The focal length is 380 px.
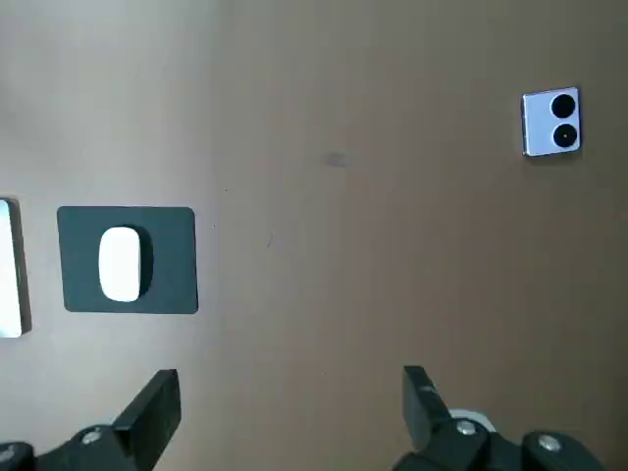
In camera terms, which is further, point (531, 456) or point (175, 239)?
point (175, 239)

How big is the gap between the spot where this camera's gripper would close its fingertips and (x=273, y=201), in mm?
419

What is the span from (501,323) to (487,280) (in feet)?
0.238

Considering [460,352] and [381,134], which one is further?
[460,352]

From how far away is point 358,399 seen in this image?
59.6 centimetres

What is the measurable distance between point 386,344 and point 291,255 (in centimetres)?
20.0

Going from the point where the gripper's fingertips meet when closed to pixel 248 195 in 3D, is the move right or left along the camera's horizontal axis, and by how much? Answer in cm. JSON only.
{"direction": "left", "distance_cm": 8.9}

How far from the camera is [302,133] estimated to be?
54.4 centimetres

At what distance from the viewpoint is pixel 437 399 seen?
11.5cm

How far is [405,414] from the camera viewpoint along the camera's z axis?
133 mm

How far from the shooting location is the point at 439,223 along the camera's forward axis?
0.558m

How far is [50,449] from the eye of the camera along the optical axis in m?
0.615

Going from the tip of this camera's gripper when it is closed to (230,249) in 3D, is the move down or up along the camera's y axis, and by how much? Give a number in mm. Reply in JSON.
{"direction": "up", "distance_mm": 36}

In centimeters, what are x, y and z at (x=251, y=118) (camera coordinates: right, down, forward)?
(-9.1, -17.0, 54.2)

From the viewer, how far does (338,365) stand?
589 mm

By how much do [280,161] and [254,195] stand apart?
2.45 inches

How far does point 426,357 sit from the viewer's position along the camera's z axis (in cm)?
58.5

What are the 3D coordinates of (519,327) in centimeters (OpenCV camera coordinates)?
(31.2, 13.8, 57.7)

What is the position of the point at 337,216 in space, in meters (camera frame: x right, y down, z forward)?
(0.032, -0.031, 0.559)

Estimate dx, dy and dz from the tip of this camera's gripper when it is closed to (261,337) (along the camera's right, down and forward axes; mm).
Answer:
(-74, 99, 430)

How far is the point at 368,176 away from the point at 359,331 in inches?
9.23

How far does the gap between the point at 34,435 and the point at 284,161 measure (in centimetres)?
59.7

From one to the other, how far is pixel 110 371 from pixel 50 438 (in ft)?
0.513

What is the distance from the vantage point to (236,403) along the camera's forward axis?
1.969ft

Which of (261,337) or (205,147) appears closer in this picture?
(205,147)
